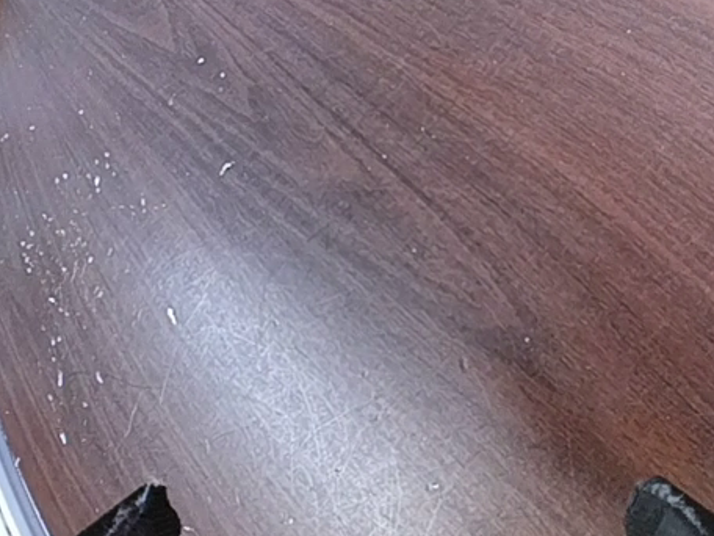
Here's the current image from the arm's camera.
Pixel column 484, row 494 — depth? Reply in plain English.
Close to 6.0 inches.
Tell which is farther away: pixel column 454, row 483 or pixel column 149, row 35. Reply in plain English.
It's pixel column 149, row 35.
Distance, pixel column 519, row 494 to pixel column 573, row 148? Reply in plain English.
Just about 4.3 inches.
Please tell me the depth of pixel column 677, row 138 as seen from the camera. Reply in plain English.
It's 5.4 inches away.
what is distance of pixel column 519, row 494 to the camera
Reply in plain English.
Depth: 5.8 inches.
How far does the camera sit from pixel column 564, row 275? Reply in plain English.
I'd estimate 5.9 inches.
